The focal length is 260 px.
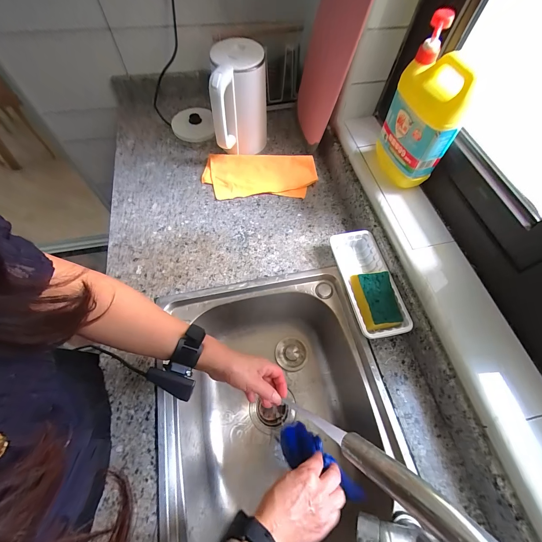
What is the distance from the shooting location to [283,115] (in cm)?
77.7

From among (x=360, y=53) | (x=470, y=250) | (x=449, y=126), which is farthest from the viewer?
(x=360, y=53)

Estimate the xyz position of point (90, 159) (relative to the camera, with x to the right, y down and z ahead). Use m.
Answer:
(-0.609, -0.376, 0.864)

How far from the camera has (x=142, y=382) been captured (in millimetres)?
453

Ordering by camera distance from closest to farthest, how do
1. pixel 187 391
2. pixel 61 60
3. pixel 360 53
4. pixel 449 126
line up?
pixel 187 391 < pixel 449 126 < pixel 360 53 < pixel 61 60

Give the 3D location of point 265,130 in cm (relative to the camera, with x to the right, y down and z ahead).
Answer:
(-1.6, -40.6, 73.9)

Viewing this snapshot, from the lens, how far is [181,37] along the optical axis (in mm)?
787

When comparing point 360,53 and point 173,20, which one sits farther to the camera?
point 173,20

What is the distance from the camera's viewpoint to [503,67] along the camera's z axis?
56.6cm

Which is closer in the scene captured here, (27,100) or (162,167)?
(162,167)

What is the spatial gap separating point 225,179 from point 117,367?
19.10 inches

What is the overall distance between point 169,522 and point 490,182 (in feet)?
2.413

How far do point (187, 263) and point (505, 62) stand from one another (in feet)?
2.686

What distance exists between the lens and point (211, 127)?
2.400 ft

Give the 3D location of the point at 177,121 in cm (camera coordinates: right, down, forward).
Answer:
(-26.7, -42.6, 72.9)

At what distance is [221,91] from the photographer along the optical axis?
1.838 feet

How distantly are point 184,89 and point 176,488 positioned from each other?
98.2cm

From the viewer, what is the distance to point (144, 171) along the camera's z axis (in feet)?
2.206

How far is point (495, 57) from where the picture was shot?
21.20 inches

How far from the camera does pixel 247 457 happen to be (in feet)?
1.841

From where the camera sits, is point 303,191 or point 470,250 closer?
point 470,250

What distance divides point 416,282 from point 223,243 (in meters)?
0.403

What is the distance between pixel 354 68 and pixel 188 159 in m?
0.454
